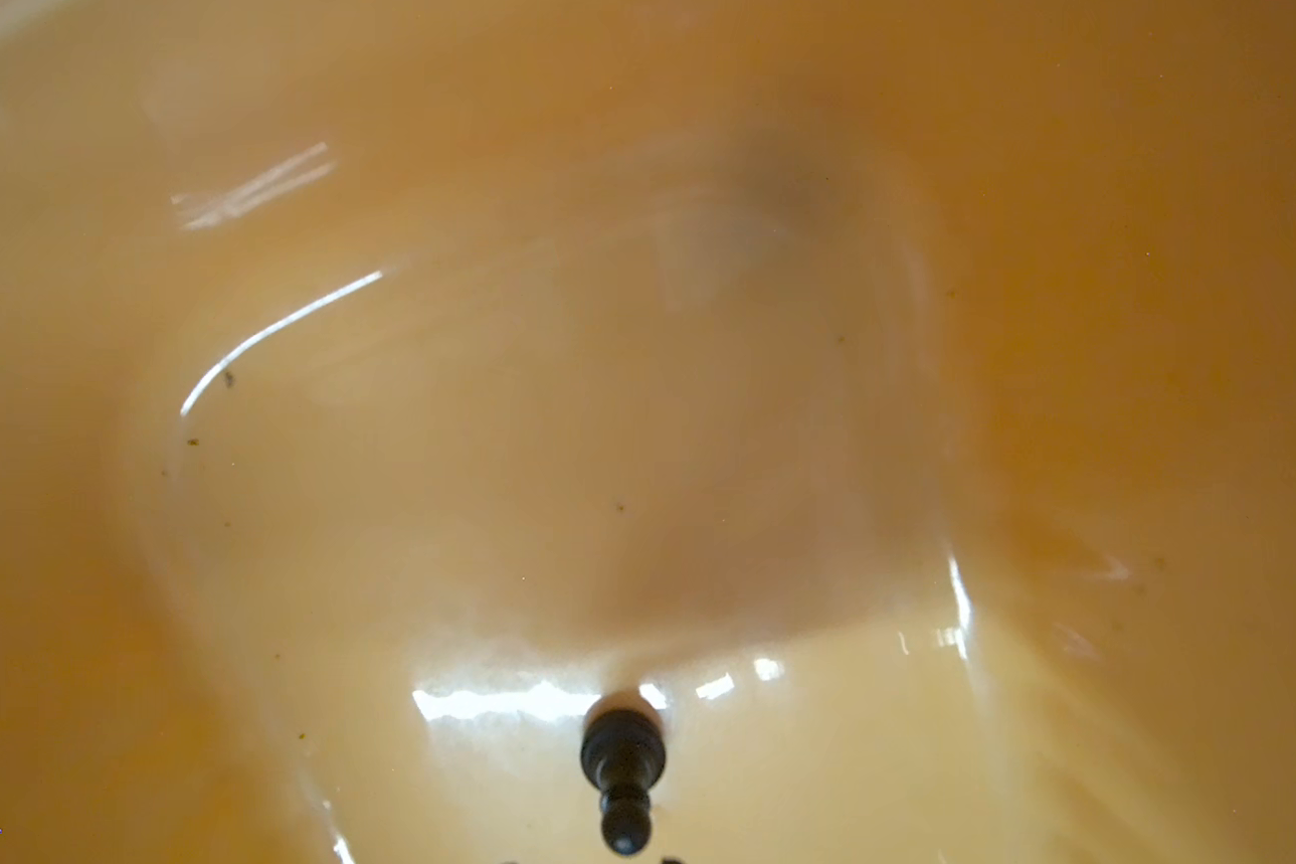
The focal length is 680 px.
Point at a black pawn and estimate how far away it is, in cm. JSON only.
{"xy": [623, 778], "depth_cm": 11.8}
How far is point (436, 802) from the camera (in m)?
0.133
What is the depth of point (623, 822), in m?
0.108
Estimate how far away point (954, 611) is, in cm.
11.8
